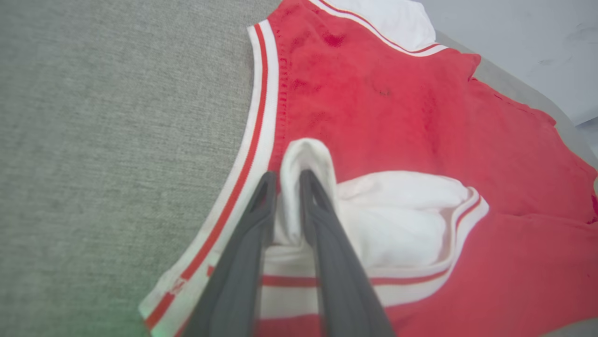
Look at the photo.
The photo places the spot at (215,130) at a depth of 5 inches.
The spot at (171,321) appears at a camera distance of 3 inches.
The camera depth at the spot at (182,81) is 5 inches.
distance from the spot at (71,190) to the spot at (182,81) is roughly 3 inches
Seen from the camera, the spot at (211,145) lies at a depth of 4 inches.
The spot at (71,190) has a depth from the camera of 3 inches.
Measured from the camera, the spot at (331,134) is 5 inches away.
